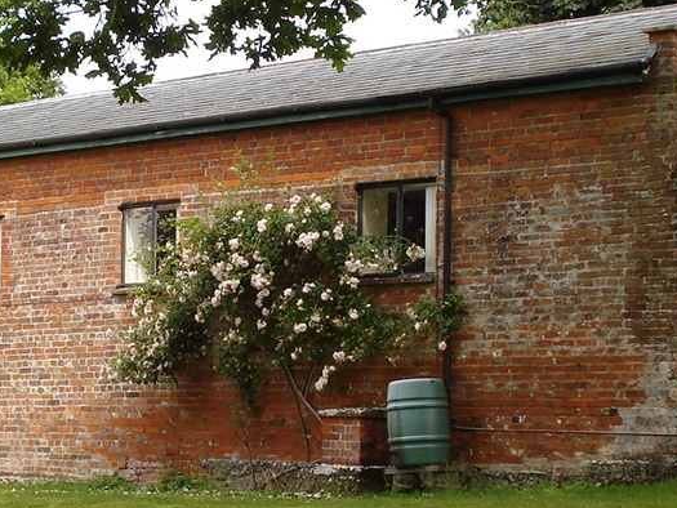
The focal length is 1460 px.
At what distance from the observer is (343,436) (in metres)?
15.9

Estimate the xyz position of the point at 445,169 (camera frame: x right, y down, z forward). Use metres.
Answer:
(1.18, -0.94, 16.41)

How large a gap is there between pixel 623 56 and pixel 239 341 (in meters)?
5.31

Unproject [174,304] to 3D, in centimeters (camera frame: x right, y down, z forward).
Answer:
(-196, 61, 1737)

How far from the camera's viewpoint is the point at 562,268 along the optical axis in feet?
51.3

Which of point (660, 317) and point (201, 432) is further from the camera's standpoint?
point (201, 432)

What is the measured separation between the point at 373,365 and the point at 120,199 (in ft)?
14.6

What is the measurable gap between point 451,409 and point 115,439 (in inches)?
192

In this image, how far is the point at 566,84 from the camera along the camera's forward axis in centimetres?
1571

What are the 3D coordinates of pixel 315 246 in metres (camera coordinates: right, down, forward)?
(-0.27, -0.08, 16.59)

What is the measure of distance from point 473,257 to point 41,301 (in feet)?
21.2

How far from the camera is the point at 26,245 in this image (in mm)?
19776

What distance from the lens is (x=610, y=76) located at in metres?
15.4

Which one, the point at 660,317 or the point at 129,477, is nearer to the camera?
the point at 660,317

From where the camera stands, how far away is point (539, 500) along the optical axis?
13.6 meters

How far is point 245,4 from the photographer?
29.4 feet

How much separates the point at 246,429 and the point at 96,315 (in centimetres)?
291

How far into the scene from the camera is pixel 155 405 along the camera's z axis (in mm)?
18332

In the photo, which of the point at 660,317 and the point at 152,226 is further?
the point at 152,226

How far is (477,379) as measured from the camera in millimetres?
15994

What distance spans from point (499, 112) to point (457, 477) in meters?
3.99
